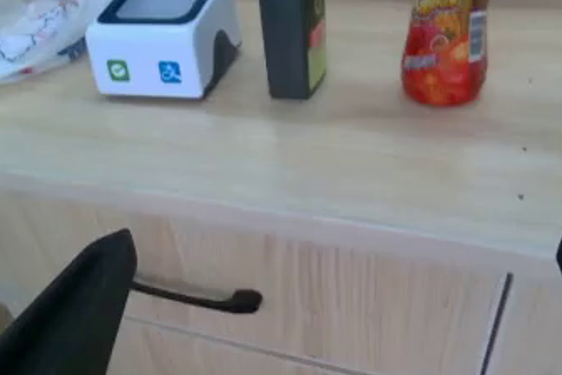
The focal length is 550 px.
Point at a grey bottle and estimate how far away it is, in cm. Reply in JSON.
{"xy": [291, 30], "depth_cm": 40.5}
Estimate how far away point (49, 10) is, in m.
0.631
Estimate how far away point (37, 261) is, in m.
0.474
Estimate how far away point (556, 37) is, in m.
0.489
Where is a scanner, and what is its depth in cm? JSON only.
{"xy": [164, 34], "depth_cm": 42.0}
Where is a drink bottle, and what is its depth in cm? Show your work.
Location: (447, 34)
Edge pixels: (409, 32), (488, 38)
Span in pixels = √((488 - 409)² + (38 - 32)²) = 79 px
Real span ≈ 5.6 cm
Distance from the camera = focal length × real span / span in pixels = 550 × 5.6 / 79 = 39.0 cm
